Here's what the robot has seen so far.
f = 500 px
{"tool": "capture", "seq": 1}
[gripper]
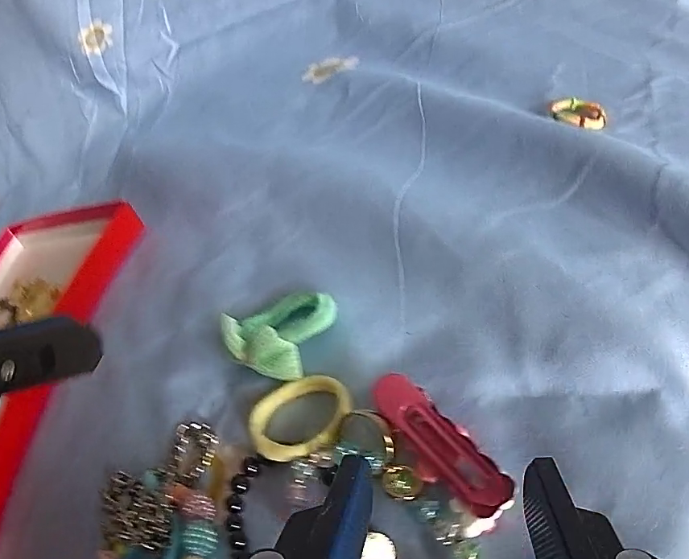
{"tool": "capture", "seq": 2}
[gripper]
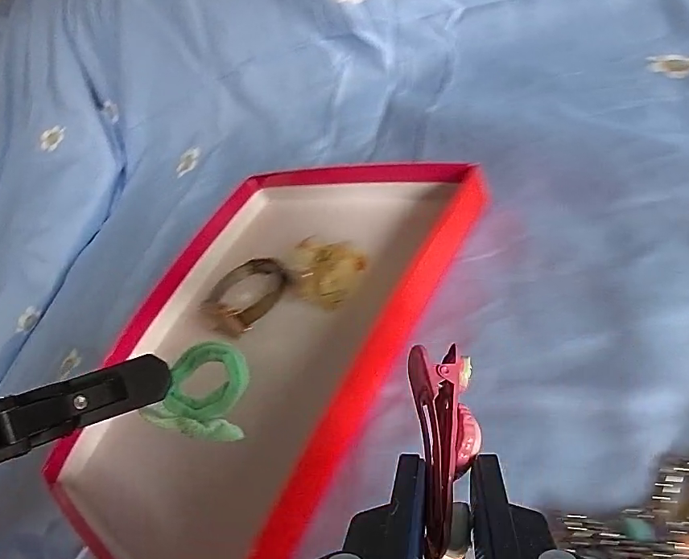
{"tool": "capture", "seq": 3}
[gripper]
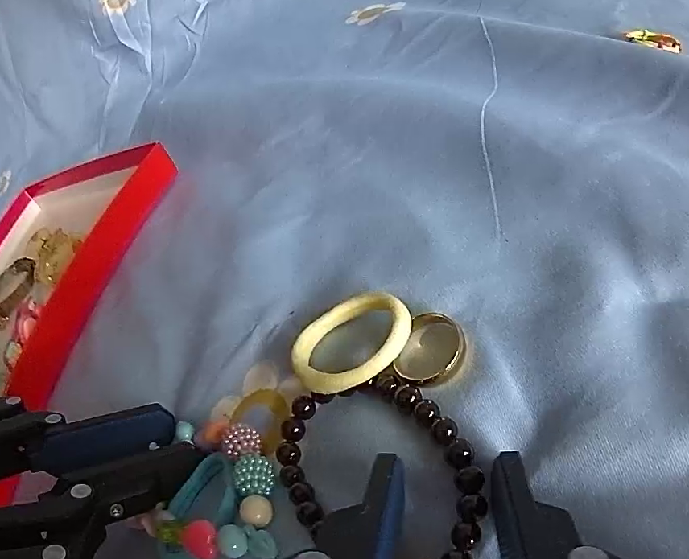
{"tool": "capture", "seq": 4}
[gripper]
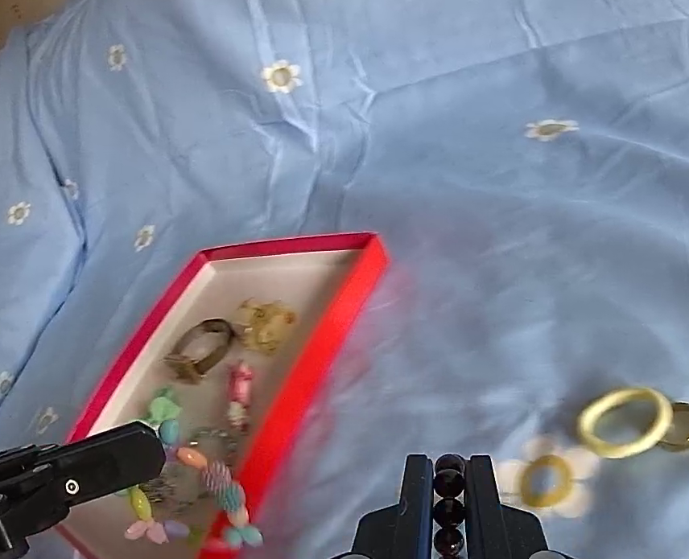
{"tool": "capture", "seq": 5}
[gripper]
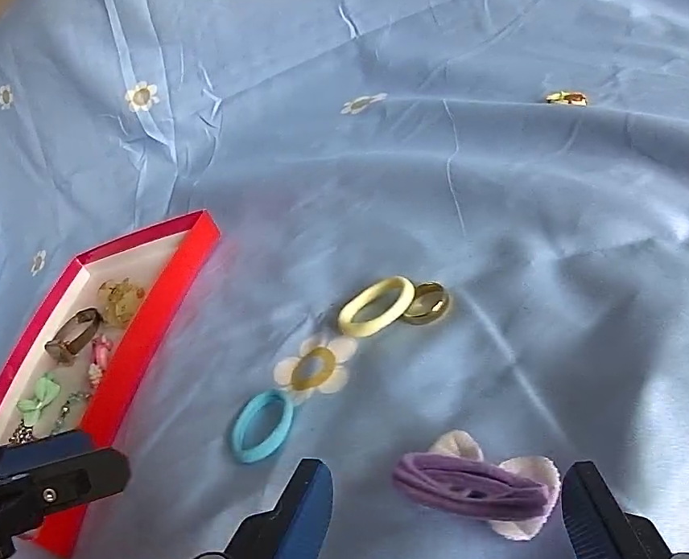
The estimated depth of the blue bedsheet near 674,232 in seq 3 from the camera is 12.5 centimeters.
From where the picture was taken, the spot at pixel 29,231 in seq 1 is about 40.0 centimeters away.
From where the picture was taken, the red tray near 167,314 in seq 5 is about 34.7 centimeters away.
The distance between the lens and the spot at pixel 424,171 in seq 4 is 42.1 centimeters.
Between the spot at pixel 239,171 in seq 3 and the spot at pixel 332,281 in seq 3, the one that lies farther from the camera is the spot at pixel 239,171 in seq 3.
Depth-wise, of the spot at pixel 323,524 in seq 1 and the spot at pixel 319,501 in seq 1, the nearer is the spot at pixel 323,524 in seq 1.
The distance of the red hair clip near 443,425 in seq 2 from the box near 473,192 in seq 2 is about 18.0 centimeters.
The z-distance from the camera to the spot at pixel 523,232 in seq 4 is 29.7 centimeters.
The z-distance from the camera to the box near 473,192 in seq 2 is 26.8 centimeters.
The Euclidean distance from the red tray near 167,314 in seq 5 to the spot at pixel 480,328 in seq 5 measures 23.7 centimeters.
